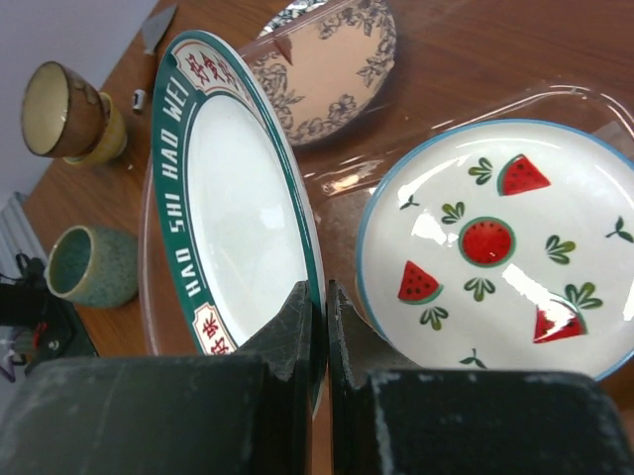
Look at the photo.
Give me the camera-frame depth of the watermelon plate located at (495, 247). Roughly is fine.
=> roughly 29 cm
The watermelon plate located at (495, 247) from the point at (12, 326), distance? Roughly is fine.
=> roughly 66 cm
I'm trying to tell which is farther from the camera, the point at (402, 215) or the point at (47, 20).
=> the point at (47, 20)
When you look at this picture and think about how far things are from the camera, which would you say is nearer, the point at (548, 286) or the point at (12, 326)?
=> the point at (548, 286)
